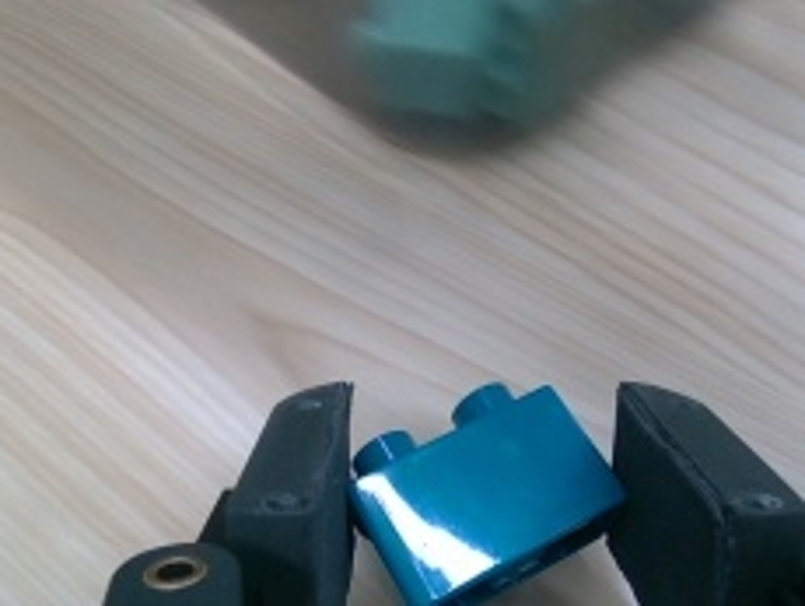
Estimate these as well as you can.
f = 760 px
Input: Estimate the actual length of the glossy teal-blue brick. Reply in plain English.
Output: Measured end to end, the glossy teal-blue brick is approximately 1.1 inches.
